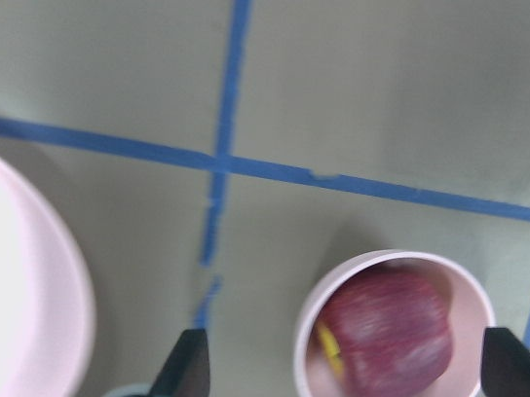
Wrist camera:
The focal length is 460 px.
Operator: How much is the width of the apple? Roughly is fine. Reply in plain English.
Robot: The apple measures 7 cm across.
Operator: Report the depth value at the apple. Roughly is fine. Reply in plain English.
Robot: The estimated depth of the apple from the camera is 24 cm.
